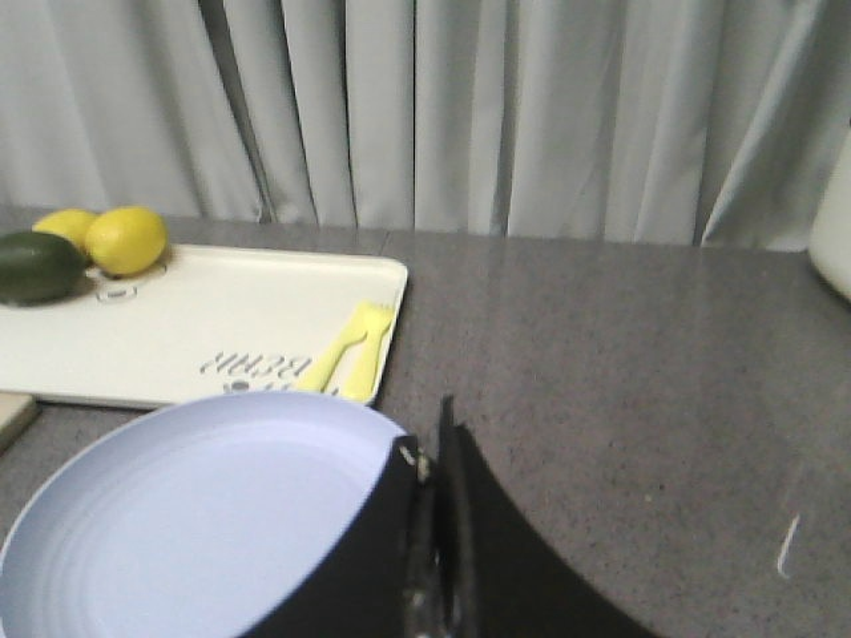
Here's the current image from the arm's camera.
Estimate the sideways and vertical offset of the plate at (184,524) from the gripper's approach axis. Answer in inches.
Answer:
5.6 inches left / 7.3 inches down
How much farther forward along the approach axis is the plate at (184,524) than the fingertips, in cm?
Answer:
about 21.6 centimeters
